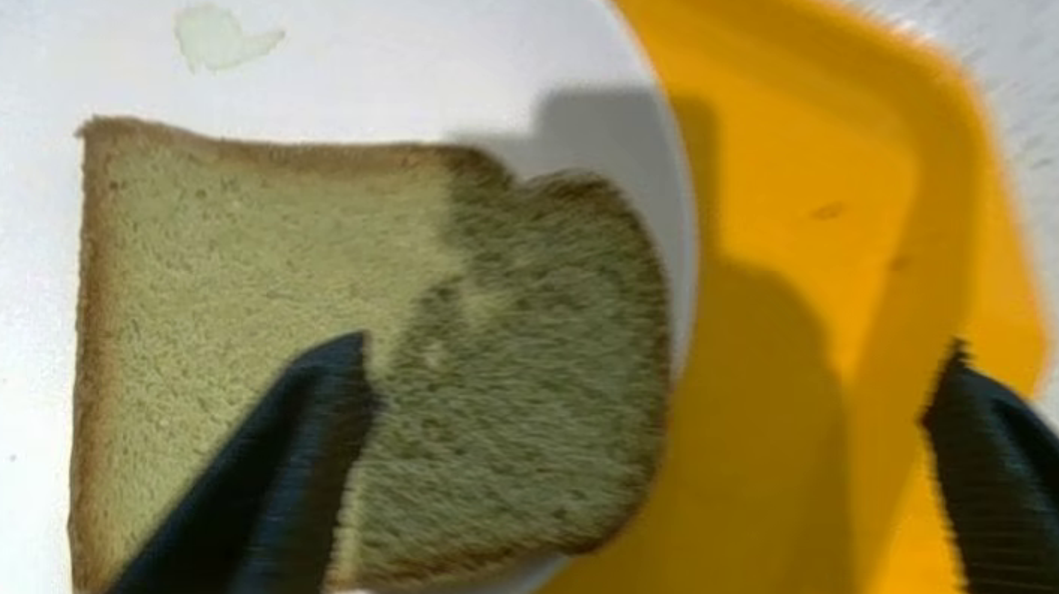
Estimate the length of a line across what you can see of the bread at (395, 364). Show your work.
True size ≈ 12.8 cm
Opposite edges: (79, 355), (667, 373)
Size in the image = √((667 - 79)² + (373 - 355)²) = 588 px
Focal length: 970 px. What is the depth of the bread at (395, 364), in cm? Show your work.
Distance = focal length × true size / size in the image = 970 × 12.8 / 588 = 21.1 cm
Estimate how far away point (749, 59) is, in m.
0.256
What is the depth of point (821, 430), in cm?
25.8
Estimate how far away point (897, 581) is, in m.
0.231
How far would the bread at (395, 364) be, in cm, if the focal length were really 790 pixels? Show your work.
Distance = focal length × true size / size in the image = 790 × 12.8 / 588 = 17.2 cm
